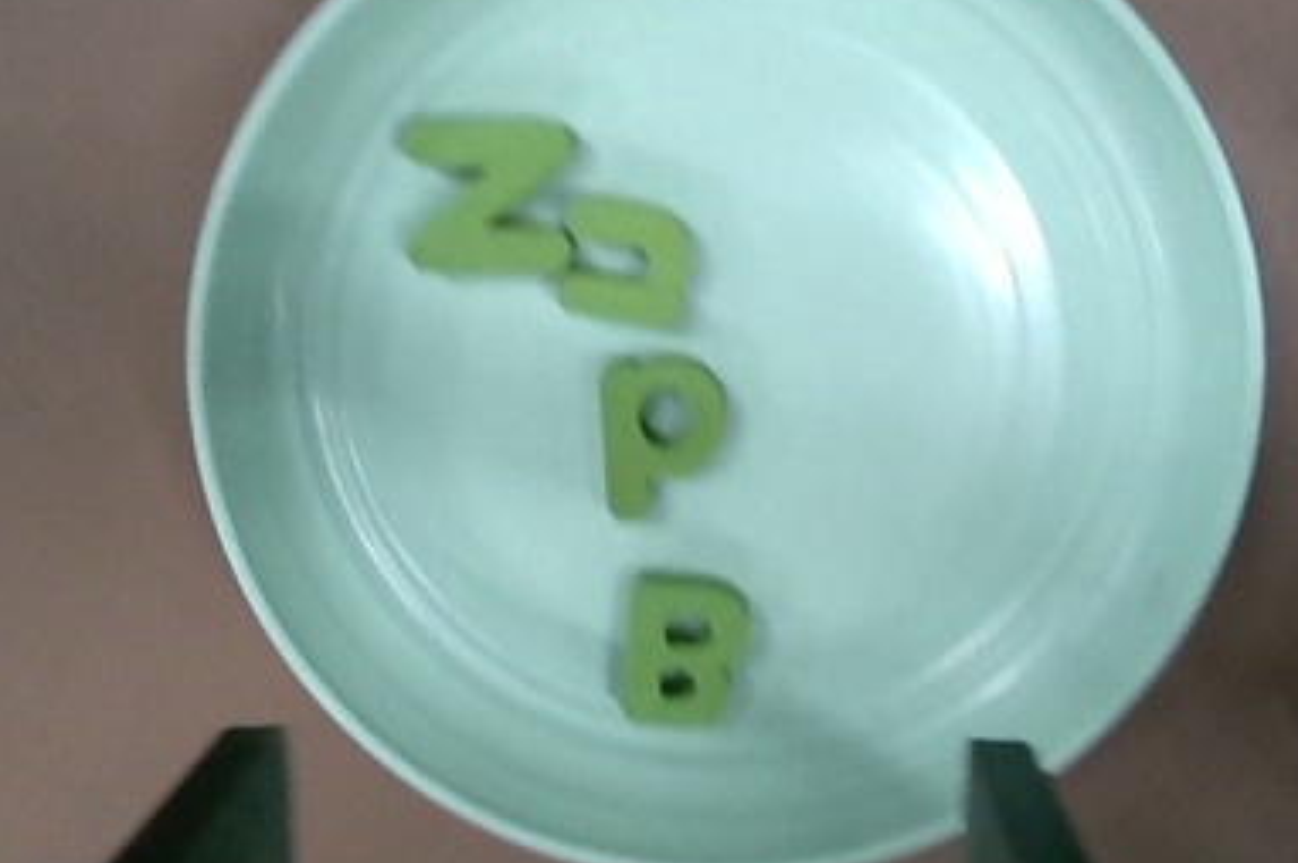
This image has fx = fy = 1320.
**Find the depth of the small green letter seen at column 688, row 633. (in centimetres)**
27 centimetres

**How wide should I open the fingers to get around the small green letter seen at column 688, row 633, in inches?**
1 inch

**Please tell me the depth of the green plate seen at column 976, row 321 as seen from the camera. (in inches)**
10 inches

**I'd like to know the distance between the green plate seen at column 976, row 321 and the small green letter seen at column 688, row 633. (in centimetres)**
9 centimetres

